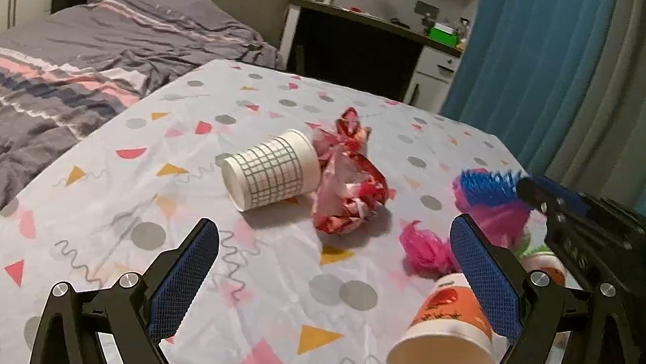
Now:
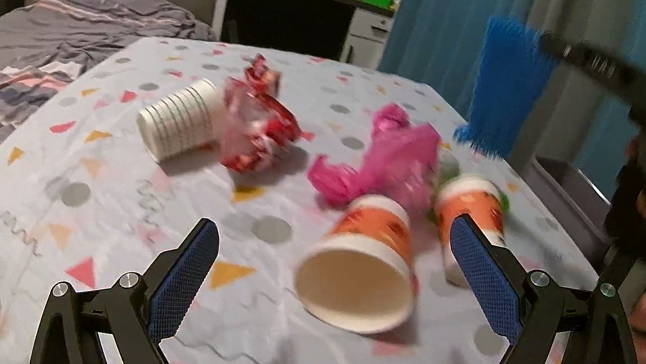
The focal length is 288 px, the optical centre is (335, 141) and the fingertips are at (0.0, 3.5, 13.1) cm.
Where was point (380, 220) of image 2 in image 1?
[473, 302]
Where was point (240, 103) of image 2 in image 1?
[335, 163]
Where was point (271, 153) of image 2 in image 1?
[362, 216]
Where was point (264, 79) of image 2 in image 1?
[356, 136]
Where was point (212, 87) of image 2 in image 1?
[306, 141]
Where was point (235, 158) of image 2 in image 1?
[326, 220]
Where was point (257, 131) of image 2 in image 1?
[350, 194]
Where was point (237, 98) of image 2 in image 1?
[333, 157]
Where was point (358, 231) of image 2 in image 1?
[456, 314]
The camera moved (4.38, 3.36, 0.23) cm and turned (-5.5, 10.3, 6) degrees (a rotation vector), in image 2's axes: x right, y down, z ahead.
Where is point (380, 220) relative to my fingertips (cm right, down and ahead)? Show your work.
Same point in image 1: (473, 302)
Lens distortion: too large to triangulate
Depth ≈ 17.6 cm
Right of the camera ≈ 2.9 cm
Down from the camera ≈ 5.0 cm
Offset = (right, down, depth) - fingertips = (2.9, 5.0, 17.6) - (0.0, 3.5, 13.1) = (2.9, 1.5, 4.5) cm
Between the fingers? no
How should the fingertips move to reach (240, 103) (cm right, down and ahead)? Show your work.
Same point in image 1: (335, 163)
Lens distortion: too large to triangulate
Depth ≈ 26.5 cm
Right of the camera ≈ -9.1 cm
Down from the camera ≈ -3.6 cm
Offset = (right, down, depth) - fingertips = (-9.1, -3.6, 26.5) - (0.0, 3.5, 13.1) = (-9.1, -7.1, 13.4) cm
Between the fingers? no
